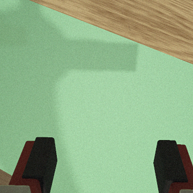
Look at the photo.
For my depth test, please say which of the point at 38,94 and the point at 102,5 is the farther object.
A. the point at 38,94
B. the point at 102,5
A.
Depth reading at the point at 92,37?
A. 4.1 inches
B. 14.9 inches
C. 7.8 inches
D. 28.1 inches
C.
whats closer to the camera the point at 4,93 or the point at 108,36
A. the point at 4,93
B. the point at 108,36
B.
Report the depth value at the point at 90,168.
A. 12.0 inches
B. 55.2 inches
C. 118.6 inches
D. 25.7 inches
A.
